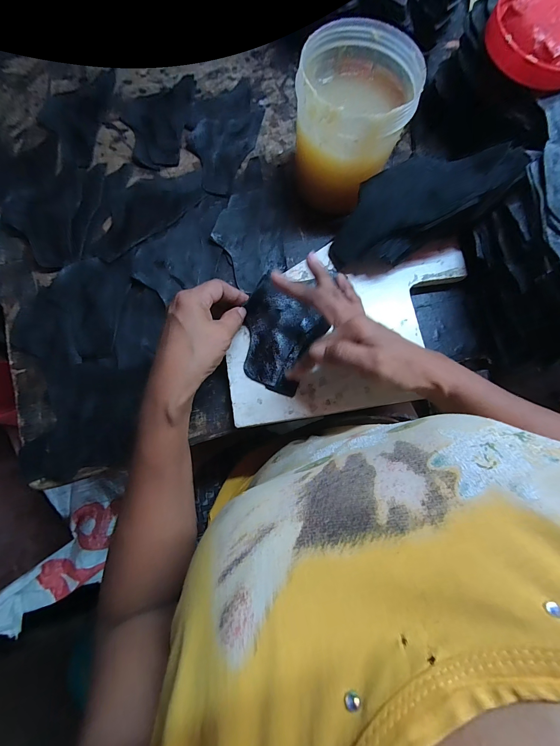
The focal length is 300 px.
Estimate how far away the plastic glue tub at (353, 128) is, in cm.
34.1
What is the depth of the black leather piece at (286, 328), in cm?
32.6
